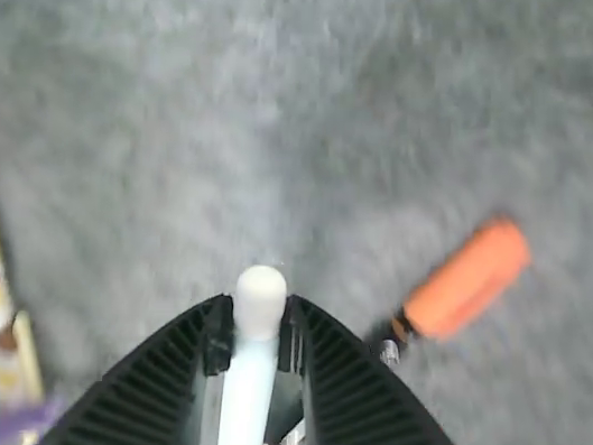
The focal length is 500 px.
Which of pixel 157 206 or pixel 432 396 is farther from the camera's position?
pixel 432 396

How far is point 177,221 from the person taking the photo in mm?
157

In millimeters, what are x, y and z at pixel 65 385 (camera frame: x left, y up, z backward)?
(81, -57, -177)

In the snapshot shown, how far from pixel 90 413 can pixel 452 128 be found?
11.8cm

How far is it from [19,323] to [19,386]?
2.2 cm

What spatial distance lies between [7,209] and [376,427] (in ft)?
0.426

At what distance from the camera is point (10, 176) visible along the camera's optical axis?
15.3cm

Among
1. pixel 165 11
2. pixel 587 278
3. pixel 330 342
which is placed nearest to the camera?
pixel 330 342

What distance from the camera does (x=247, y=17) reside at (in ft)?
0.455

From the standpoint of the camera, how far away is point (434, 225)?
158 mm

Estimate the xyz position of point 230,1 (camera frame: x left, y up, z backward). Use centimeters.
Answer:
(1.8, 6.0, -13.7)

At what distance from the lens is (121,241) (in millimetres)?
159

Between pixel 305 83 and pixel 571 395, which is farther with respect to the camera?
pixel 571 395

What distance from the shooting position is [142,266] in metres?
0.162

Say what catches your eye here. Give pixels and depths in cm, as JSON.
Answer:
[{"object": "orange-capped marker", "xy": [469, 277], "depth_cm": 15.3}]

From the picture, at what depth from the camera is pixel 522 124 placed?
0.148 m

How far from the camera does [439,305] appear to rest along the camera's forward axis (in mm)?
156
